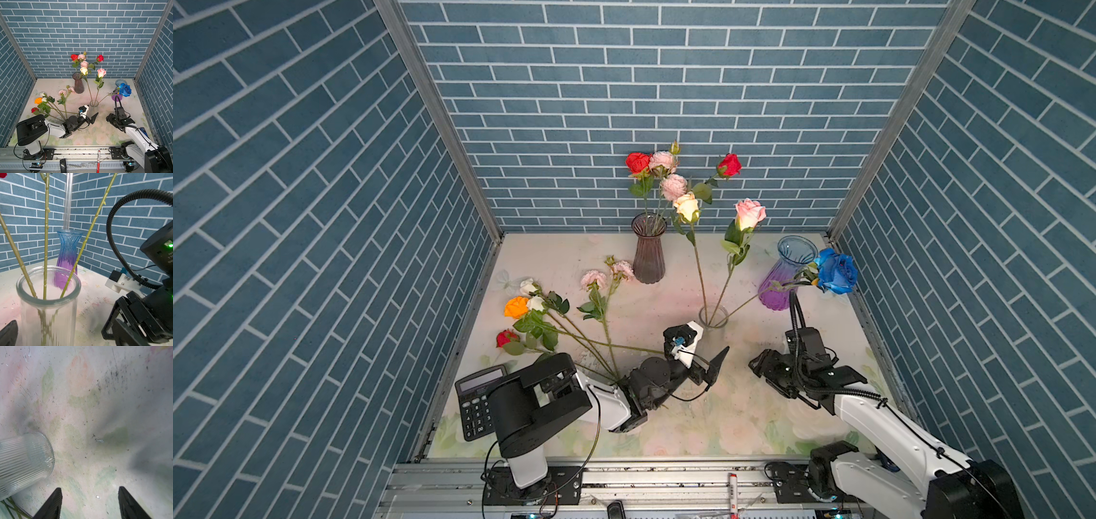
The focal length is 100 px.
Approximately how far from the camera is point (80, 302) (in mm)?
350

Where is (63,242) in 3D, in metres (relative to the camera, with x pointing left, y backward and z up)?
(0.091, -0.364, 0.058)

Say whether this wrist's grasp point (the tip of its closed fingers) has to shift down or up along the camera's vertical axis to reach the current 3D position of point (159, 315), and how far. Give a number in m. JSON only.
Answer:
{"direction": "down", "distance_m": 0.022}

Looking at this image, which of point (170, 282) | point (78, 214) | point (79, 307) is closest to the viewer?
point (170, 282)

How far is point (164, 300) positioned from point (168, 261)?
0.057 m

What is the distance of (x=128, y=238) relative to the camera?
55.6 cm

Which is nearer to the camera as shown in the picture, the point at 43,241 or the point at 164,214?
the point at 164,214

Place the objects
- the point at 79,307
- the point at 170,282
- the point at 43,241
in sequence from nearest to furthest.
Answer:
the point at 170,282
the point at 79,307
the point at 43,241

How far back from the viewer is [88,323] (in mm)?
285

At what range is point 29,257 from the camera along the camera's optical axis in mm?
560

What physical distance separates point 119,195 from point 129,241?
0.216 m

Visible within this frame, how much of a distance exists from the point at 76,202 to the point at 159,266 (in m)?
0.646

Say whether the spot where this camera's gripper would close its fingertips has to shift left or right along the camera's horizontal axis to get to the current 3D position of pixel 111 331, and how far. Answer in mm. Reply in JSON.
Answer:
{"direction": "right", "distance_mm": 68}

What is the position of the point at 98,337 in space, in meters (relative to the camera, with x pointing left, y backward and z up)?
(-0.029, -0.256, -0.191)

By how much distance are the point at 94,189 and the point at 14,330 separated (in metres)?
0.679

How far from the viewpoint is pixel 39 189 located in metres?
0.511

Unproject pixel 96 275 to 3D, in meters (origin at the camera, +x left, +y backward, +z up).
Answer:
(-0.049, -0.566, -0.087)

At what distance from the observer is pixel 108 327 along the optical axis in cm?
19.4

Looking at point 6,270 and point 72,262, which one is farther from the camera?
point 6,270

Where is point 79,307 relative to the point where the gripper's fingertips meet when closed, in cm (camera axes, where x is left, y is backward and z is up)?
(0.4, -24.0, -9.9)

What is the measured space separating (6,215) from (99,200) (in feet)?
1.613

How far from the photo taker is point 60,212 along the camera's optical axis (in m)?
0.681

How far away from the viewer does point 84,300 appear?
364mm

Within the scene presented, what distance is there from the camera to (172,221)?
0.173 m

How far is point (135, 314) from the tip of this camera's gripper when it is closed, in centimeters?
12.8

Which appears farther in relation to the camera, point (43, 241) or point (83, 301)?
point (43, 241)

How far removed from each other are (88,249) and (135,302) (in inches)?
20.98
